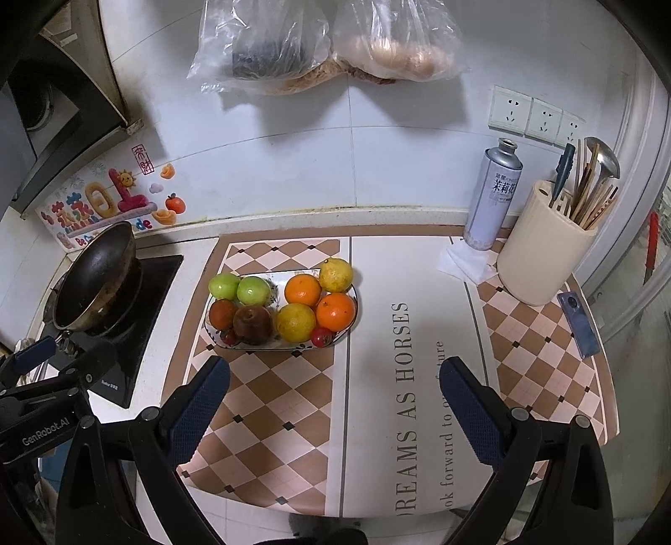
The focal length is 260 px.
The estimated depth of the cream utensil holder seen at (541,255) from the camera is 12.9 in.
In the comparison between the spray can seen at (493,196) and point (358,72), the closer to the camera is point (358,72).
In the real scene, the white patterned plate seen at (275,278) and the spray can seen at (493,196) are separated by 17.3 in, point to point.
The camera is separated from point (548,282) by 13.6 in.
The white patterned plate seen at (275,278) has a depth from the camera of 18.8 in.
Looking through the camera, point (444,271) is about 18.5 in away.
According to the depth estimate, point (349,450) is 12.0 in from the camera.
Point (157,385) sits 14.9 in from the camera.
